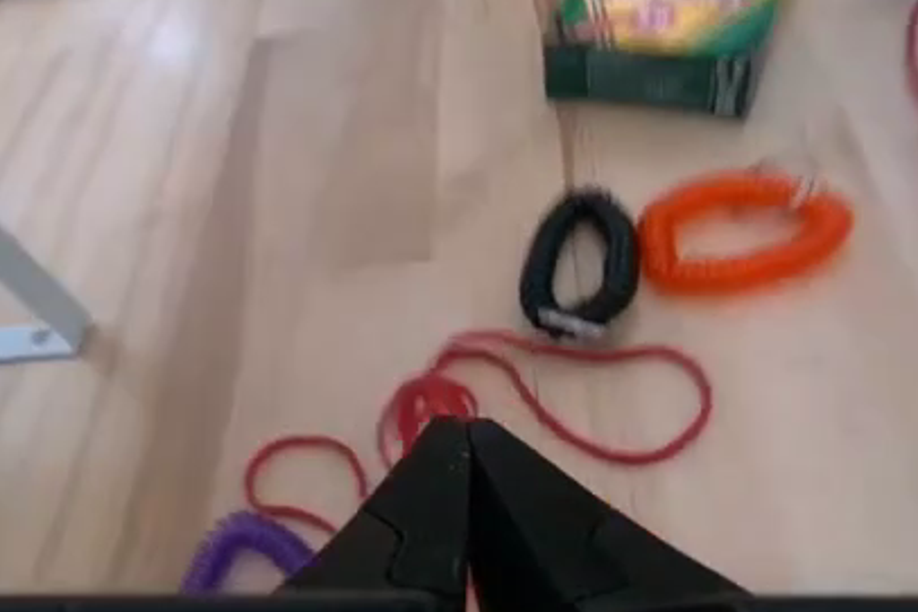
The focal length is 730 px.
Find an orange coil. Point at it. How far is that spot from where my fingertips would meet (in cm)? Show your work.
Where the fingertips would meet: at (467, 457), depth ≈ 11.0 cm
Orange coil: at (742, 188), depth ≈ 22.5 cm
Ahead = object depth - fingertip depth = 22.5 - 11.0 = 11.5 cm
Right of the fingertips ≈ 9.6 cm
Down from the fingertips ≈ -6.3 cm
Total distance = √(ahead² + right² + down²) = √(11.5² + 9.6² + (-6.3)²) = 16.3 cm
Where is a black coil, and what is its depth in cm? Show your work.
Pixel: (591, 208)
Edge pixels: (525, 263), (638, 263)
Apparent size = 638 - 525 = 113 px
Physical size ≈ 3.3 cm
Distance from the camera = focal length · physical size / apparent size = 730 · 3.3 / 113 = 21.3 cm
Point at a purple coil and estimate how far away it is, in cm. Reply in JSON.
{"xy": [245, 534], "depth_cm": 20.1}
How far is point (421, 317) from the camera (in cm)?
23.6
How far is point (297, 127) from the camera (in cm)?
30.6
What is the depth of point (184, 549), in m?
0.21
